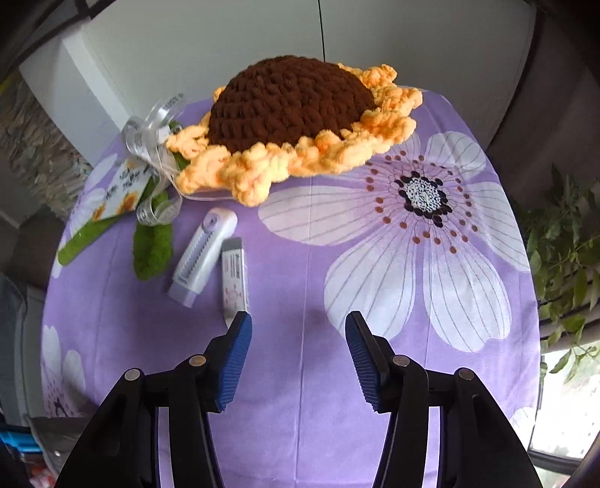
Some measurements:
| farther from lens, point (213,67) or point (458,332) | Point (213,67). |
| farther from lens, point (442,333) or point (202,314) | Point (202,314). |
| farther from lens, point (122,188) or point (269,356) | Point (122,188). |
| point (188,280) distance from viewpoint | 165 millimeters. |
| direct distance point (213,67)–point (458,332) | 623 millimeters. |
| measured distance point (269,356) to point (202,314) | 60 millimeters. |
